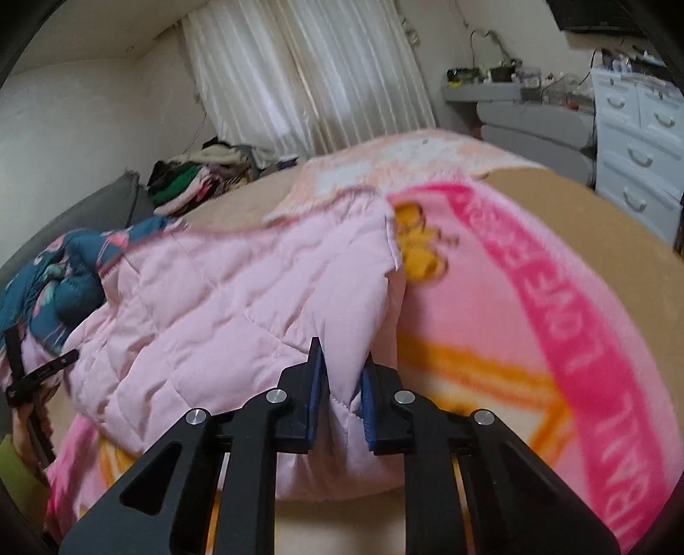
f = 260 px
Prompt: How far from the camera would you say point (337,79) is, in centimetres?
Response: 189.2 centimetres.

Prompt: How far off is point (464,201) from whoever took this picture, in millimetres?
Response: 386 millimetres.

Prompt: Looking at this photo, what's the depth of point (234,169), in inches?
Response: 79.9 inches.

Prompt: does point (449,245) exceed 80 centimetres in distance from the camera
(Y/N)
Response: N.

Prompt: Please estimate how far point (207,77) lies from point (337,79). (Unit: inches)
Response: 52.0 inches.

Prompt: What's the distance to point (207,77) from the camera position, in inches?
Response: 70.0 inches.

